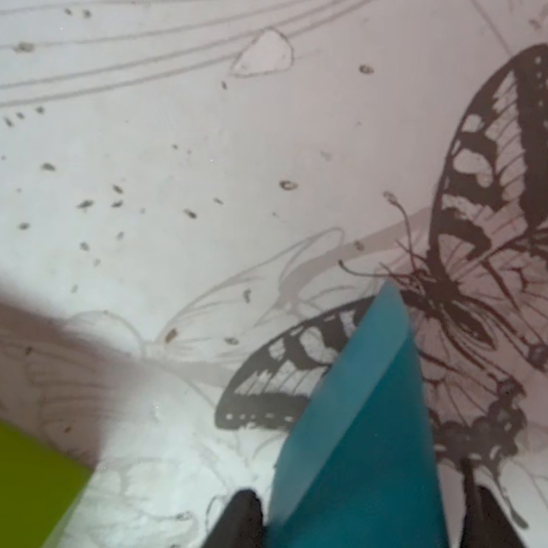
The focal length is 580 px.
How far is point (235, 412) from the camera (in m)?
0.115
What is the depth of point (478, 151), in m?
0.110
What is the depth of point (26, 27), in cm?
10.6
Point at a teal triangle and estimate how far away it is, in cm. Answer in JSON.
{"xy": [354, 535], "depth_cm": 8.9}
